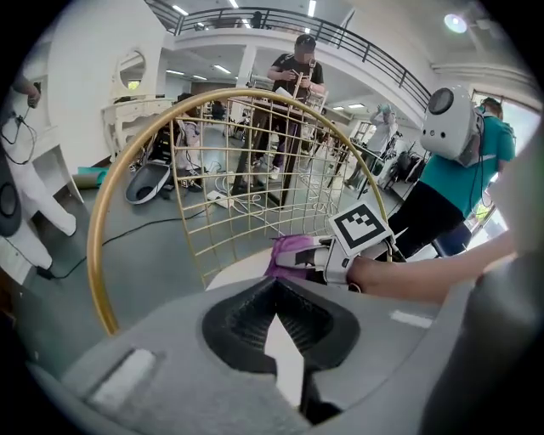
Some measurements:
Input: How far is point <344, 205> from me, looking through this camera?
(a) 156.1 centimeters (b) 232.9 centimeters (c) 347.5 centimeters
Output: a
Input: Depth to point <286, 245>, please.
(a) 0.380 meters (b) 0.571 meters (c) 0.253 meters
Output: c
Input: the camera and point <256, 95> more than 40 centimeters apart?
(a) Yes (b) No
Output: b
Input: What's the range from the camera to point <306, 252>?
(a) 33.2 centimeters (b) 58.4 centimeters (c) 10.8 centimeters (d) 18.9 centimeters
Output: d
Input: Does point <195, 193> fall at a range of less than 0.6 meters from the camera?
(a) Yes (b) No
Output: b
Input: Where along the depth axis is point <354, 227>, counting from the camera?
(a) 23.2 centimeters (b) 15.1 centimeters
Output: b
